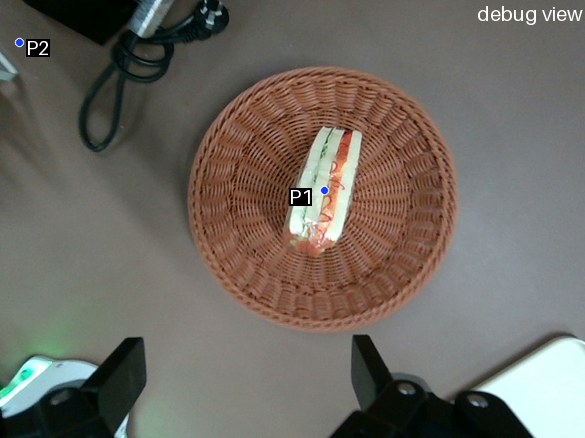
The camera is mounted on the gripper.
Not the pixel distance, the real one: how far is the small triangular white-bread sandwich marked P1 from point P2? 40.5 cm
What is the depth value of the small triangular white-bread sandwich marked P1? 34.0 cm
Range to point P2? 41.8 cm
